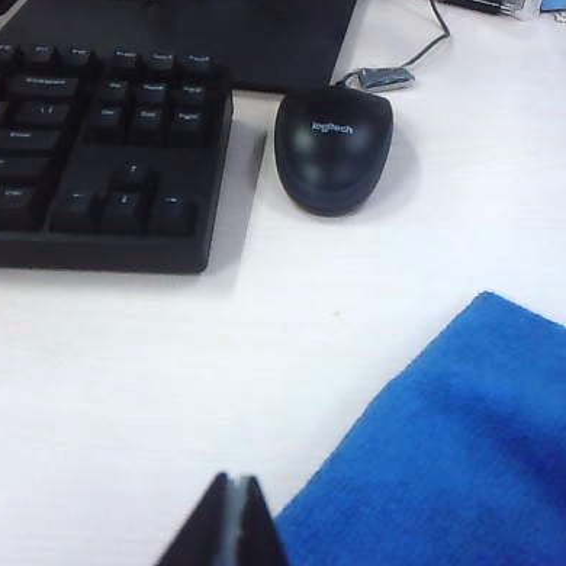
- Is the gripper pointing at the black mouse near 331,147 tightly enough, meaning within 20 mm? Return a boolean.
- False
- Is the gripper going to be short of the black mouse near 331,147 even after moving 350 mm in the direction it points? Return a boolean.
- False
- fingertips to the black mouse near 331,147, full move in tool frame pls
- 22 mm right, 44 mm down, 231 mm forward
